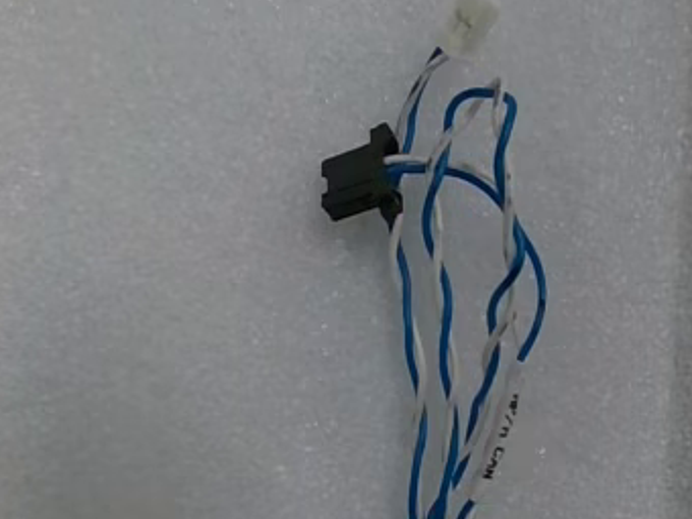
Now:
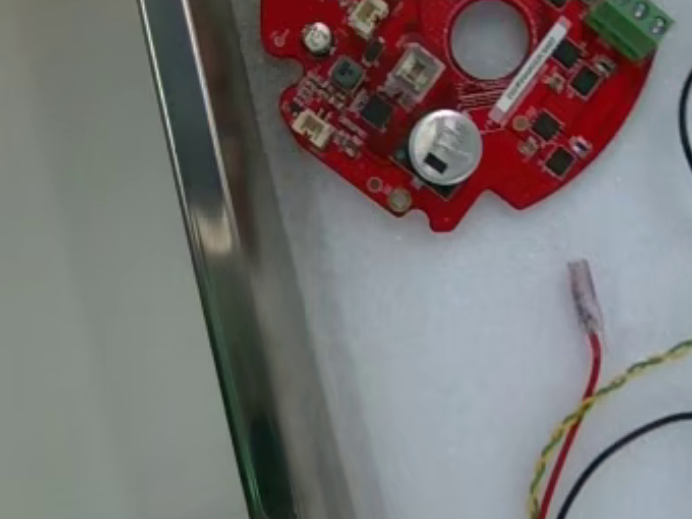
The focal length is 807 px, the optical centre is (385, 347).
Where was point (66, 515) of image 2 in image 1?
out of view
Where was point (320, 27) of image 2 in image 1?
out of view
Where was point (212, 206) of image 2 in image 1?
out of view
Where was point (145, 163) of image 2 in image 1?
out of view
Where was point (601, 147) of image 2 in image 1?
out of view
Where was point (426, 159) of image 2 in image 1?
out of view
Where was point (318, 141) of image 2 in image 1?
out of view
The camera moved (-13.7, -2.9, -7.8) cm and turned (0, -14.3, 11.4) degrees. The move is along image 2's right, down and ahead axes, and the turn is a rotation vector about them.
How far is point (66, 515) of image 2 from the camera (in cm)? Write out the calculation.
Match in image 1: out of view, so can't triangulate
Depth by eye ≈ 22.6 cm
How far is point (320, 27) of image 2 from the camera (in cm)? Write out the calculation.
Match in image 1: out of view, so can't triangulate
Depth by eye ≈ 18.1 cm
